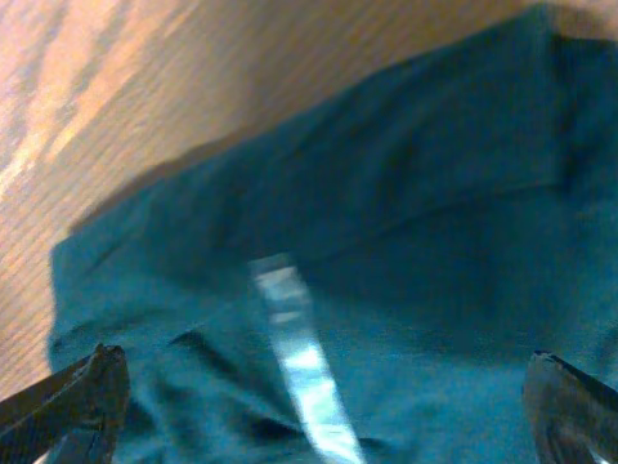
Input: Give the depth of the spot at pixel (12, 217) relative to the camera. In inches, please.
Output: 7.6in
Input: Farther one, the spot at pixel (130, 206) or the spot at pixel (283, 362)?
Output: the spot at pixel (130, 206)
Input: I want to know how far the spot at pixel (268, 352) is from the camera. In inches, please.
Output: 4.9in
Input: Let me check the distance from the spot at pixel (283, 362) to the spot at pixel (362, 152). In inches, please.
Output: 2.5in
